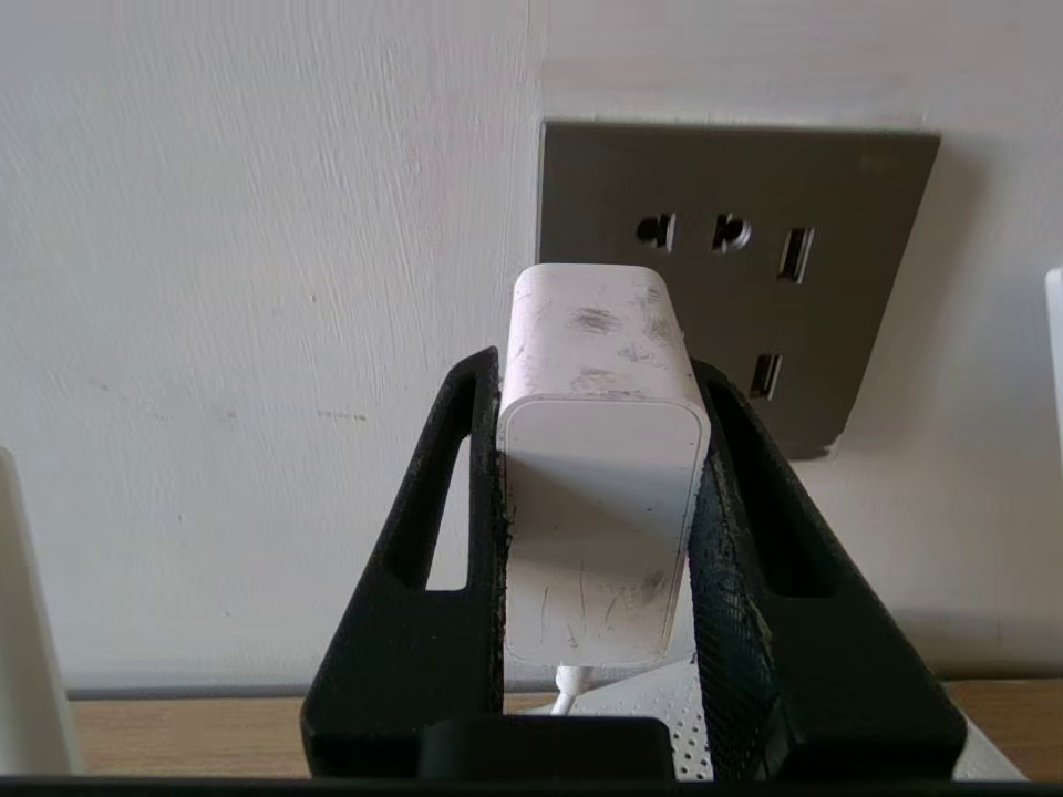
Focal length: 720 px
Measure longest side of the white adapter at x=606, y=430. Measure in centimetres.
About 7 centimeters

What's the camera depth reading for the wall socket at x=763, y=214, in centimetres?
About 16 centimeters

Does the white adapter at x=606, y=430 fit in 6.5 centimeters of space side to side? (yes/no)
Yes

